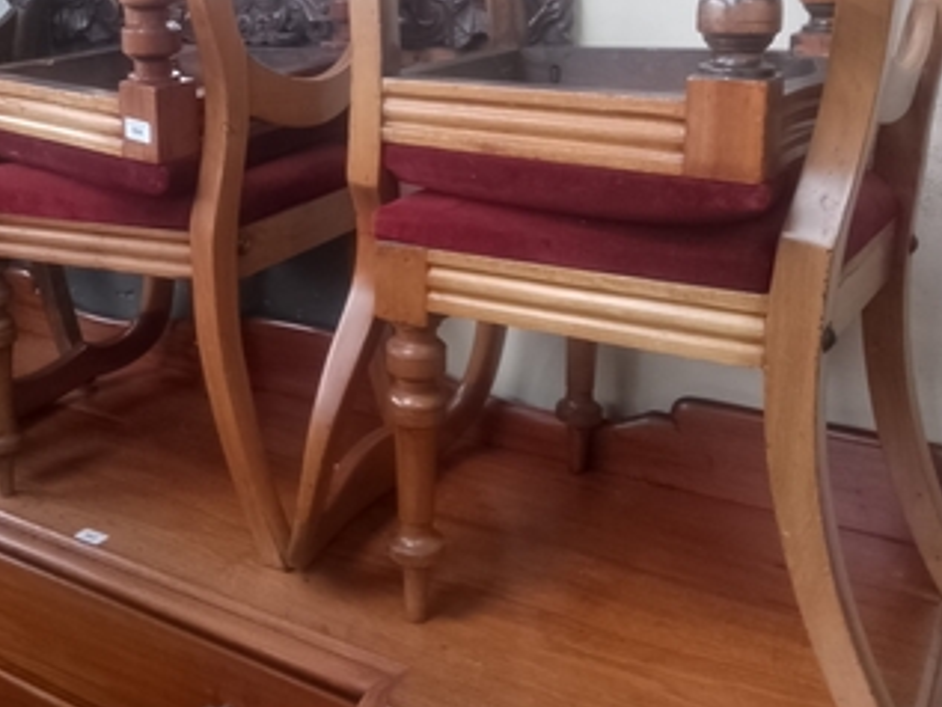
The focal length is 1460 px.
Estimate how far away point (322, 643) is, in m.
1.46
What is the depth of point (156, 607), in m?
1.56
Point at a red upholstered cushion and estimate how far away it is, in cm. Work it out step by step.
Position in the image: (619, 239)
Edges: (375, 227), (869, 239)
Span in pixels = sqrt((869 - 375)**2 + (239 - 227)**2) = 494 px
Physical span ~ 43.6 cm
Distance from the camera = focal length * physical span / span in pixels = 1460 * 43.6 / 494 = 128.9 cm
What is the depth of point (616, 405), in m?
1.83
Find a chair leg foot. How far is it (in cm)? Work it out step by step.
Position in the image: (417, 455)
Edges: (414, 328), (417, 619)
Span in pixels = sqrt((417 - 414)**2 + (619 - 328)**2) = 291 px
Physical span ~ 28.1 cm
Distance from the camera = focal length * physical span / span in pixels = 1460 * 28.1 / 291 = 141.0 cm
